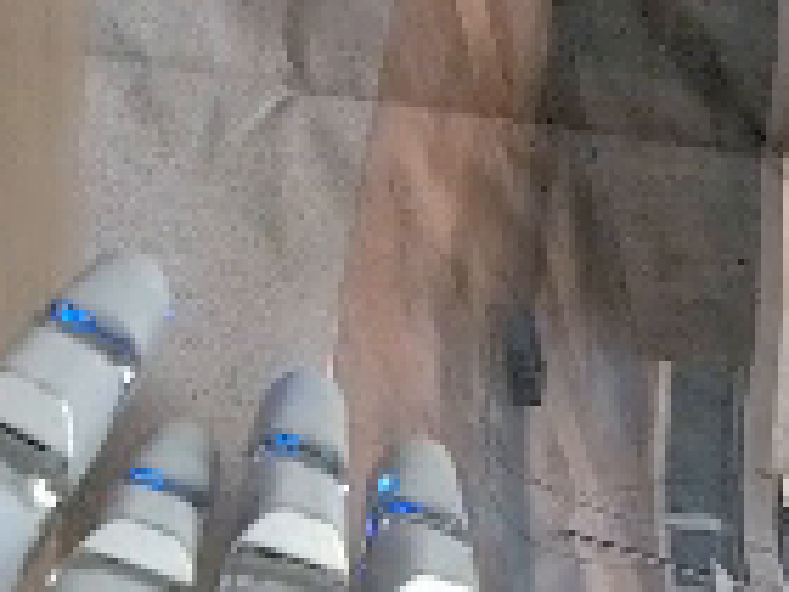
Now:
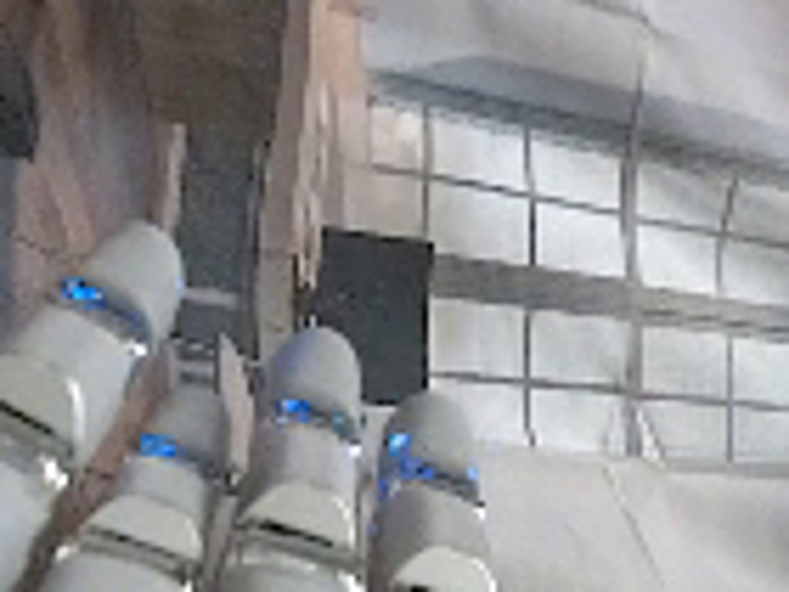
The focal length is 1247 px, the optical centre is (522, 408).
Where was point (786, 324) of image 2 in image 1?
out of view
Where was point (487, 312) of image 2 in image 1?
out of view
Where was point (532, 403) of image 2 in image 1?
out of view
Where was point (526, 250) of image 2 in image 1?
out of view
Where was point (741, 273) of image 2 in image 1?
out of view
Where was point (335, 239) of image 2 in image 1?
out of view
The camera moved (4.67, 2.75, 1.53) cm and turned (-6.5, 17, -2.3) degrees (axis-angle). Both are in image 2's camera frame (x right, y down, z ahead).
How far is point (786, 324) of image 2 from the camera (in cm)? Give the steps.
In image 1: out of view, so can't triangulate
Depth by eye ≈ 69.6 cm
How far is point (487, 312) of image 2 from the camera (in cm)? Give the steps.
In image 1: out of view, so can't triangulate
Depth by eye ≈ 60.2 cm
